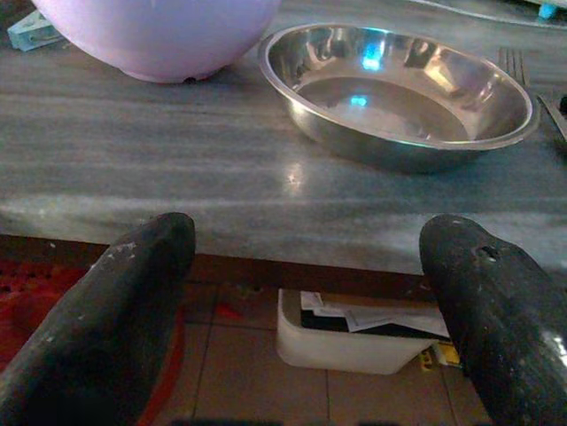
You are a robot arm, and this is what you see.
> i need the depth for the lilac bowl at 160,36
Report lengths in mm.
171 mm.
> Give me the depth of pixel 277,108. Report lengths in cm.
21.1 cm.
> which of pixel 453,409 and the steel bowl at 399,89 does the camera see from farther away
Pixel 453,409.
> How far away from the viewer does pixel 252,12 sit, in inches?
7.4 in.
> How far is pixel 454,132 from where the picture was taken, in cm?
21.1 cm.
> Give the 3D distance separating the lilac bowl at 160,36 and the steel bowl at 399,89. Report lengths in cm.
15.4 cm.
